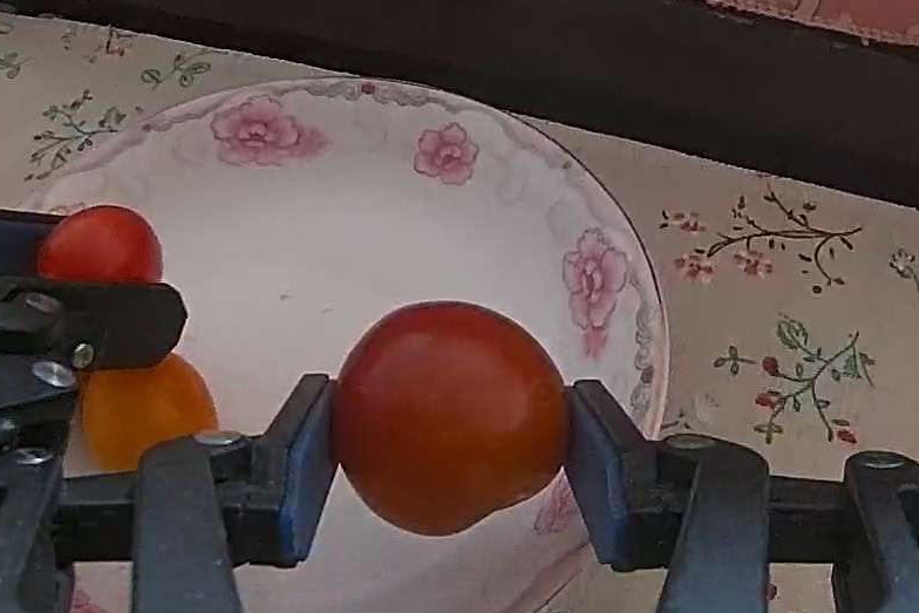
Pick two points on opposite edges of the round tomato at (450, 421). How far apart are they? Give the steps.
Actual size: about 3.5 cm
Edges: (396, 311), (494, 511)
Apparent size = sqrt((494 - 396)^2 + (511 - 311)^2) = 223 px
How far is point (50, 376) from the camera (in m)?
0.117
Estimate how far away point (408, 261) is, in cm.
24.1
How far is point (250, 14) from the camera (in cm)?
31.9
